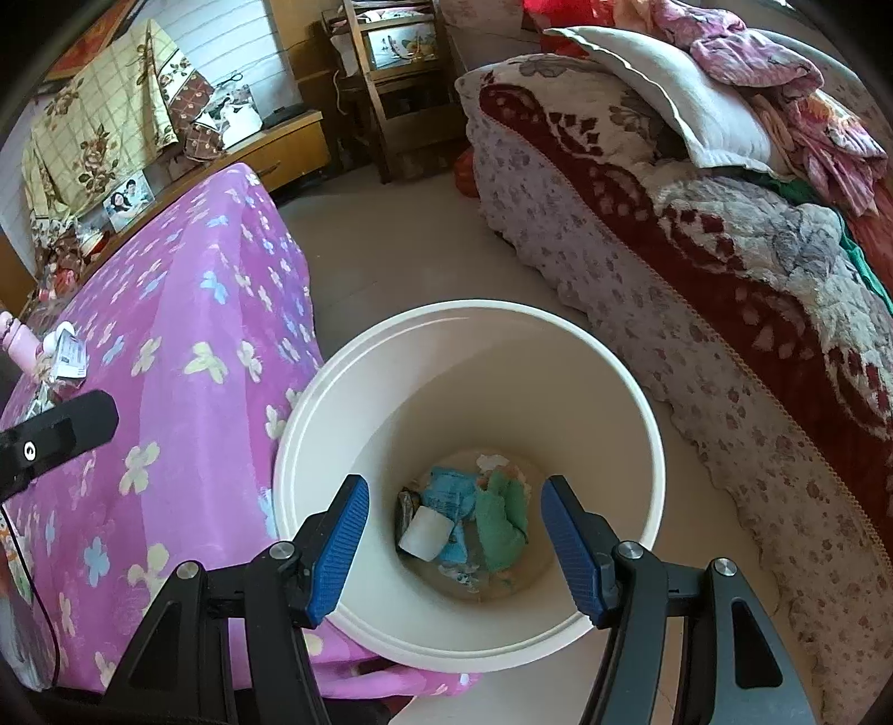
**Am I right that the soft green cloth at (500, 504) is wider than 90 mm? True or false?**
false

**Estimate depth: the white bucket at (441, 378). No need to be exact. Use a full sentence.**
In this image, the depth of the white bucket at (441, 378) is roughly 338 mm.

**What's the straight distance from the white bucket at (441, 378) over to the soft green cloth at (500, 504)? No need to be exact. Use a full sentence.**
distance from the white bucket at (441, 378) to the soft green cloth at (500, 504) is roughly 167 mm

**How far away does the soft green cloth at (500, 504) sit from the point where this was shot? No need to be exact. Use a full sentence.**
From the lens, the soft green cloth at (500, 504) is about 388 mm away.

